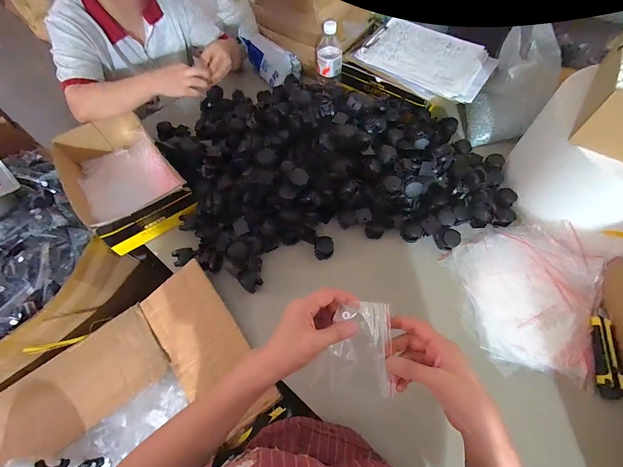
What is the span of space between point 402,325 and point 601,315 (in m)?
0.45

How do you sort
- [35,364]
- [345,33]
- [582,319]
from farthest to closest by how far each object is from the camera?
[345,33] → [35,364] → [582,319]

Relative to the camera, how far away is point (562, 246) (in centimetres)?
59.6

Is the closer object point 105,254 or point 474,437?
point 474,437

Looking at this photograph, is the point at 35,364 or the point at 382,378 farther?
the point at 35,364

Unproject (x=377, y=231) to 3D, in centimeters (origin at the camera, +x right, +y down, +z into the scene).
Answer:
(15.1, -0.5, 65.2)

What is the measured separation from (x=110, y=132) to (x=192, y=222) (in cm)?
40.2

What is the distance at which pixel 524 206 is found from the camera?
651mm

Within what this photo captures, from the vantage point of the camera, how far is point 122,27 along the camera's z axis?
83.5cm

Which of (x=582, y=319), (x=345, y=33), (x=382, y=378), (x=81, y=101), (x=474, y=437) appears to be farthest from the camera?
(x=345, y=33)

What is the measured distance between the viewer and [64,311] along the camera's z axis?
1.936 feet

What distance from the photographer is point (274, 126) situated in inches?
24.89

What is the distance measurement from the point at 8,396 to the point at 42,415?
9.6 centimetres

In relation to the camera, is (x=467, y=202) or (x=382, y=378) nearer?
(x=382, y=378)

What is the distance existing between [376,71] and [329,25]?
17.3 cm

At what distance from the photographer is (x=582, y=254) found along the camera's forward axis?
57.9cm

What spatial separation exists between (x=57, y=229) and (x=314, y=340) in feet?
2.06

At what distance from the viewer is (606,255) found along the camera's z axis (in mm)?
557

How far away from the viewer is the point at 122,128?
79.8cm

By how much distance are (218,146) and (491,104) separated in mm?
723

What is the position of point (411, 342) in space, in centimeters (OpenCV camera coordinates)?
(13.8, 15.0, 39.1)

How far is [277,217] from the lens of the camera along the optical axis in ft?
2.05

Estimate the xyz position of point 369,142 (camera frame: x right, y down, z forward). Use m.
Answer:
(0.132, -0.206, 0.646)
